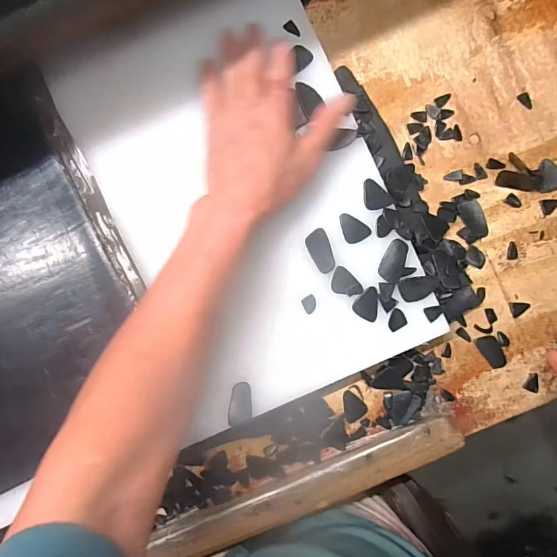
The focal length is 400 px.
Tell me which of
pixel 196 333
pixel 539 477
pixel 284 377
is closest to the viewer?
pixel 196 333

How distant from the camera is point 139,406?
0.260m

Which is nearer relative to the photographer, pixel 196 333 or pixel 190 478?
pixel 196 333

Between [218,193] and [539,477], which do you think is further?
[539,477]

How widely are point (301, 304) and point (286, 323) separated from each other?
2.2 cm

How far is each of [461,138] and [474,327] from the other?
18.2 centimetres

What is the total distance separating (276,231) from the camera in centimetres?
35.9

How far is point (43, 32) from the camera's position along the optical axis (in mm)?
325

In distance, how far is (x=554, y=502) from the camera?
45.28 inches

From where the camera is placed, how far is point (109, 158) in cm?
37.0

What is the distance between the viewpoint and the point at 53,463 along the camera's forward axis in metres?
0.243

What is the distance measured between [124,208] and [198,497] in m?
0.288

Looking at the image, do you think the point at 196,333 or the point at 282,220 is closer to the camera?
the point at 196,333

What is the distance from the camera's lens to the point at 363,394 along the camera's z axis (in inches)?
15.16

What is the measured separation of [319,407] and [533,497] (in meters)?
1.201

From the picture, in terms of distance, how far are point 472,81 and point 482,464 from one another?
4.100ft

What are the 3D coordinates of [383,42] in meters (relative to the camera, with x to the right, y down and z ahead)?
(0.103, -0.232, 0.390)

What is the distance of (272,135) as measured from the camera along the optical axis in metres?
0.314

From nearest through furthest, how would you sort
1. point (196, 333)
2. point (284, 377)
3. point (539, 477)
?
point (196, 333)
point (284, 377)
point (539, 477)

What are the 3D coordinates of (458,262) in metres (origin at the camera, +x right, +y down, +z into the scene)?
(0.171, -0.015, 0.378)

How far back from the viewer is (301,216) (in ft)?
1.182

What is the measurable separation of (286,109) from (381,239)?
0.453 ft

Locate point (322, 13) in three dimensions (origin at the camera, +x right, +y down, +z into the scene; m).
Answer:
(0.043, -0.261, 0.391)
